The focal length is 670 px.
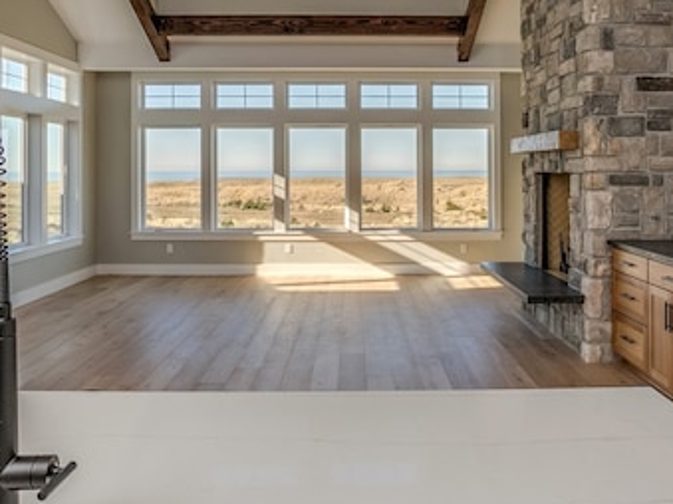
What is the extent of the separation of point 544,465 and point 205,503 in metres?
0.53

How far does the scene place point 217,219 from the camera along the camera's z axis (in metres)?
9.05

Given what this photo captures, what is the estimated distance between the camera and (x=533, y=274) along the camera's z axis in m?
6.07

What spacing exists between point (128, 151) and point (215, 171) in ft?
3.98

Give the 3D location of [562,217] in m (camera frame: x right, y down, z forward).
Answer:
(2.02, -0.33, 6.22)

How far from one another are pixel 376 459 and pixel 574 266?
457 cm

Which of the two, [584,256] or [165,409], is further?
[584,256]

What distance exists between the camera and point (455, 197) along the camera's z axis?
9.20 metres

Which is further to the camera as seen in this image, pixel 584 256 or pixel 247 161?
pixel 247 161

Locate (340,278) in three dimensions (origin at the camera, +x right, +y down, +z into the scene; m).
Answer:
(0.03, 0.33, 8.69)

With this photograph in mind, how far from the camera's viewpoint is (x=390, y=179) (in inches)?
359

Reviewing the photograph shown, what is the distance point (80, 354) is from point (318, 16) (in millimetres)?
4766

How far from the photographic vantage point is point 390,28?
7713mm

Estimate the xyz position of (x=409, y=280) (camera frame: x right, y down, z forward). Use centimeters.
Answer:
(91, 35, 864)

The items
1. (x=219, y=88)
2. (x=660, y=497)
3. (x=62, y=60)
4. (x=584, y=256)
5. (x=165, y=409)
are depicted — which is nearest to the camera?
(x=660, y=497)

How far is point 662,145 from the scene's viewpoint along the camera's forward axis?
4.87 m

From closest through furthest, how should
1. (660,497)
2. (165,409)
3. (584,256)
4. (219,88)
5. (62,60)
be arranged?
(660,497)
(165,409)
(584,256)
(62,60)
(219,88)

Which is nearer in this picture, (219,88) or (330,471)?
(330,471)

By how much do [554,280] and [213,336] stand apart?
2918 mm

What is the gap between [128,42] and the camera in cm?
802

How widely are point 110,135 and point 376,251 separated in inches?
155

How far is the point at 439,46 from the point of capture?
829cm

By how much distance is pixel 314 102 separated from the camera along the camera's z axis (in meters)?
8.96
